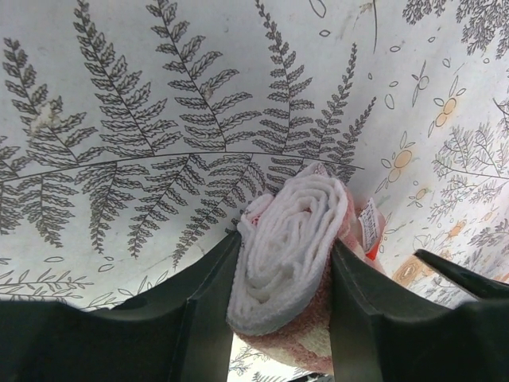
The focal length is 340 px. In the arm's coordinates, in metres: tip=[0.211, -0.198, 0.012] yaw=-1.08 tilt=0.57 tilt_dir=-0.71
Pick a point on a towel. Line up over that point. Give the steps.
Towel: pixel (294, 222)
Where the gripper would land: (269, 224)
Gap right in the image ≈ 0.000 m
Gap up in the image ≈ 0.018 m
Image right, in the arm's axes = (cos(yaw), sin(yaw)) = (cos(-1.08), sin(-1.08)) = (0.471, -0.882)
Image up, in the arm's axes = (-sin(yaw), cos(yaw)) = (0.882, 0.471)
Move = gap right × image right + gap up × image up = 0.000 × (0.471, -0.882) + 0.018 × (0.882, 0.471) = (0.016, 0.008) m
Target = tip + move = (0.211, -0.198) + (0.016, 0.008) = (0.227, -0.190) m
Length of the move = √(0.016² + 0.008²) = 0.018 m
Already lined up (within 0.02 m)? 0.018 < 0.02, so yes
